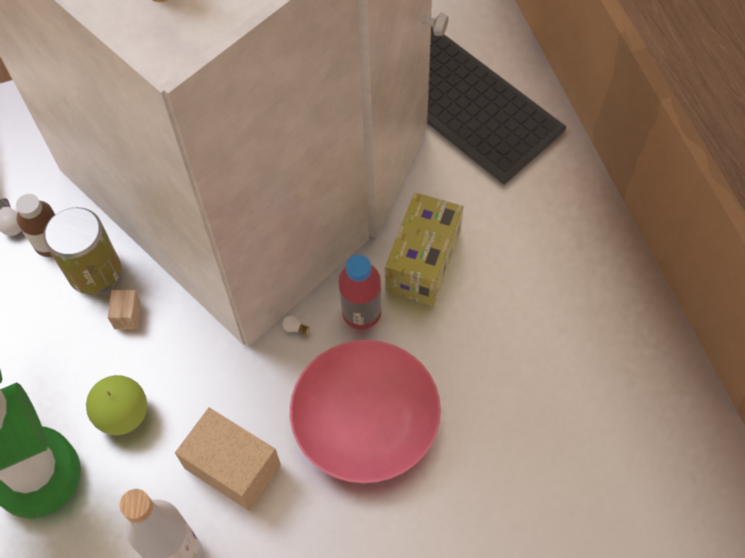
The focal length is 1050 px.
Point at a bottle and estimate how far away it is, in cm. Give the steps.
Position in the image: (158, 527)
Endpoints: (132, 547), (180, 514)
Size in pixels = √((180 − 132)² + (547 − 514)²) = 58 px
Actual size ≈ 5.9 cm
Depth = focal length × actual size ÷ size in pixels = 1050 × 5.9 ÷ 58 = 106.8 cm
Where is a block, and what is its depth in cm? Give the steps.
Position in the image: (124, 309)
Endpoints: (121, 329), (126, 290)
Size in pixels = √((126 − 121)² + (329 − 290)²) = 39 px
Actual size ≈ 5.1 cm
Depth = focal length × actual size ÷ size in pixels = 1050 × 5.1 ÷ 39 = 137.3 cm
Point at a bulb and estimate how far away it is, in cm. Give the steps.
Position in the image: (8, 219)
Endpoints: (10, 205), (10, 235)
Size in pixels = 235 − 205 = 30 px
Actual size ≈ 4.3 cm
Depth = focal length × actual size ÷ size in pixels = 1050 × 4.3 ÷ 30 = 150.5 cm
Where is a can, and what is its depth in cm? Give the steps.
Position in the image: (82, 250)
Endpoints: (62, 210), (102, 292)
Size in pixels = √((102 − 62)² + (292 − 210)²) = 91 px
Actual size ≈ 12.4 cm
Depth = focal length × actual size ÷ size in pixels = 1050 × 12.4 ÷ 91 = 143.1 cm
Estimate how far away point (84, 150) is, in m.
1.28
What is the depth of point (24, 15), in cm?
105.4
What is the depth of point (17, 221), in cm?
137.1
